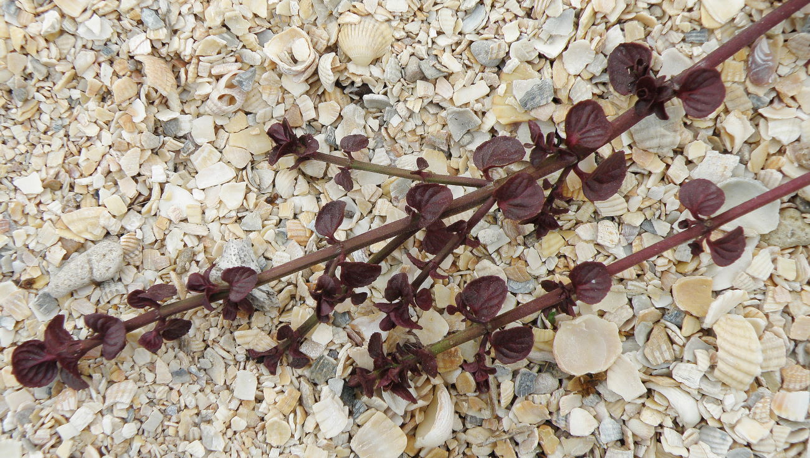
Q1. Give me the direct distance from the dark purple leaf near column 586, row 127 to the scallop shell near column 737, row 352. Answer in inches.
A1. 2.4 in.

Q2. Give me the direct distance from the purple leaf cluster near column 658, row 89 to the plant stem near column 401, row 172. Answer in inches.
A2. 2.2 in.

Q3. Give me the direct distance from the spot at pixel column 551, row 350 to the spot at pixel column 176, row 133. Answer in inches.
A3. 4.3 in.

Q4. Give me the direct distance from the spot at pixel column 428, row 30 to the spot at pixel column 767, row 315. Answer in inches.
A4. 4.2 in.

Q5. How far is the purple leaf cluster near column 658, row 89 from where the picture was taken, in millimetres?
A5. 131 mm.

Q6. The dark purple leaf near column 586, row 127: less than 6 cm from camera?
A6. No.

